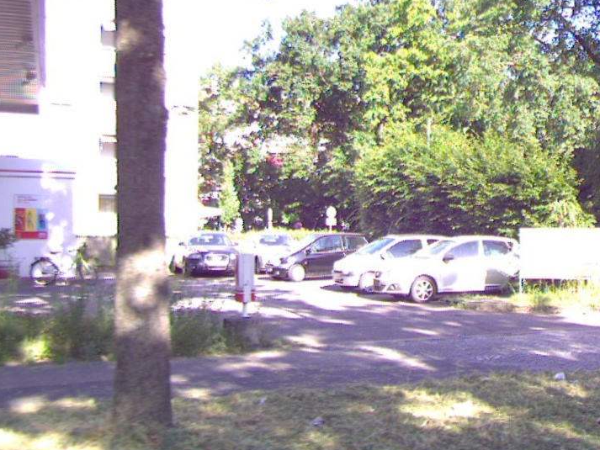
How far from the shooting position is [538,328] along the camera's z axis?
12797 mm

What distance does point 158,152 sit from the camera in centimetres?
612

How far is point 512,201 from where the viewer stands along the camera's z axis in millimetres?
19708

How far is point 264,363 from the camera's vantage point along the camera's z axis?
31.3ft

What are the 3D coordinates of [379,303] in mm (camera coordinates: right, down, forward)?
(1605, 1503, 16542)

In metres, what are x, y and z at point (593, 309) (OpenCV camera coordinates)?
(5.67, 1.58, 15.38)

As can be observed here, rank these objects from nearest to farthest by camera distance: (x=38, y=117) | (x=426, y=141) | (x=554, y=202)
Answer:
(x=554, y=202)
(x=426, y=141)
(x=38, y=117)

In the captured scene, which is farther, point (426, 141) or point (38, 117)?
point (38, 117)

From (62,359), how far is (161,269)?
4303mm

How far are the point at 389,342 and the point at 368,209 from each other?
1707 cm

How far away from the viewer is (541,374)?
8413mm

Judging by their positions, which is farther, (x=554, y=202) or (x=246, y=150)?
(x=246, y=150)

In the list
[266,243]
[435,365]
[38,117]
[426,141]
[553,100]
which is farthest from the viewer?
[38,117]

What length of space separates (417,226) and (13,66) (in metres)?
11.3

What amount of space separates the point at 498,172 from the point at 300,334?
10.0 metres

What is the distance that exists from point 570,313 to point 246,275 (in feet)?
21.7

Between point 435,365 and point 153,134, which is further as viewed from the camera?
point 435,365

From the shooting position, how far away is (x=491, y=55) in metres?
35.9

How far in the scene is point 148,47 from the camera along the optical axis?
5999 mm

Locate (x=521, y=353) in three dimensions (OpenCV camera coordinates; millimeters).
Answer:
(2879, 1608, 10468)

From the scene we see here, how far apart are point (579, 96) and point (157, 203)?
3292cm

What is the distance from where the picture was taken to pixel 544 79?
35.1 metres

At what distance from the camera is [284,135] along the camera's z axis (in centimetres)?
6736
